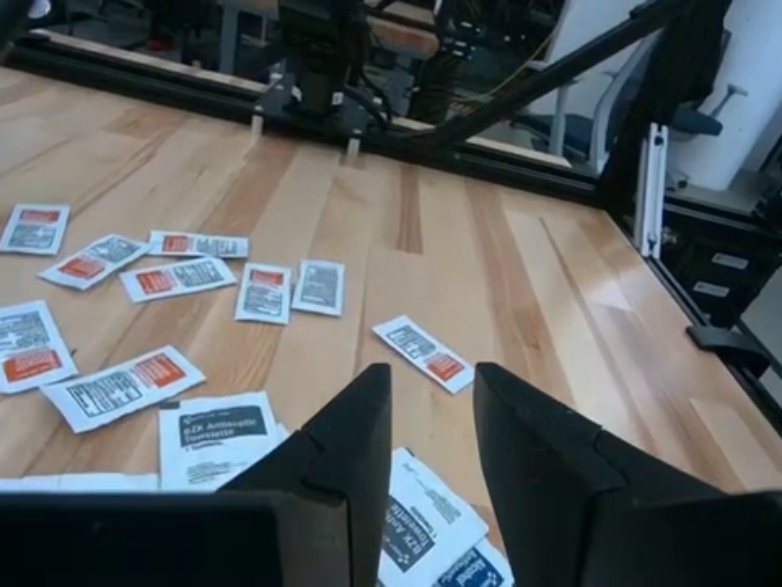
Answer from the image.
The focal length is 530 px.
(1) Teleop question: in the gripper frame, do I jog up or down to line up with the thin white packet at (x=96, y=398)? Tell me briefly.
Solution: It's down.
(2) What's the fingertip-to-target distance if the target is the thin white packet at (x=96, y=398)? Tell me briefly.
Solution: 18.8 cm, roughly.
